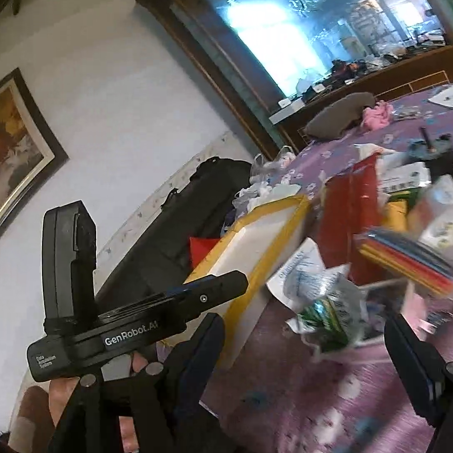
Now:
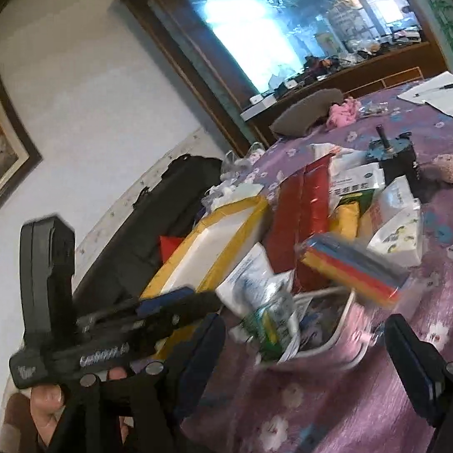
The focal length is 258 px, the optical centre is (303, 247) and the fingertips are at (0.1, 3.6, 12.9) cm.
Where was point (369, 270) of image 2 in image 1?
[426, 262]
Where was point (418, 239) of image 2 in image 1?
out of view
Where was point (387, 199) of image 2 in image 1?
[435, 196]
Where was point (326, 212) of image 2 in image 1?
[376, 208]
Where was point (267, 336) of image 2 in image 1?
[332, 325]
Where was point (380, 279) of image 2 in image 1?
[437, 270]
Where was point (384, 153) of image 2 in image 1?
[427, 154]
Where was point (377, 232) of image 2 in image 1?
[427, 228]
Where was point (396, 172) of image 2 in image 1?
[439, 171]
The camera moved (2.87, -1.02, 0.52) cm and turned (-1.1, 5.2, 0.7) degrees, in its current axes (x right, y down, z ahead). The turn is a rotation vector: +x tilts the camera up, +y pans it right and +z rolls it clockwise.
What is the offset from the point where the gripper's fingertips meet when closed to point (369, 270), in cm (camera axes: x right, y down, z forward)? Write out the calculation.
Match in image 1: (426, 262)
Lens distortion: too large to triangulate
Depth ≈ 16.1 cm
Right of the camera = (x − centre x) × depth ÷ focal length = (369 − 303) × 16.1 ÷ 258 = 4.1 cm
Down from the camera = (y − centre y) × depth ÷ focal length = (270 − 247) × 16.1 ÷ 258 = 1.4 cm
From the fingertips = (right, down, depth) − fingertips = (4.1, 1.4, 16.1) − (0.1, 3.6, 12.9) = (4.0, -2.2, 3.2) cm
Would the fingertips close on that exact spot? no
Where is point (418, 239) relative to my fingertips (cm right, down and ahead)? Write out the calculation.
Match in image 1: out of view, so can't triangulate
Depth ≈ 20.2 cm
Right of the camera ≈ 9.7 cm
Down from the camera ≈ -0.7 cm
From the fingertips = (right, down, depth) − fingertips = (9.7, -0.7, 20.2) − (0.1, 3.6, 12.9) = (9.6, -4.3, 7.3) cm
Would the fingertips close on that exact spot? no
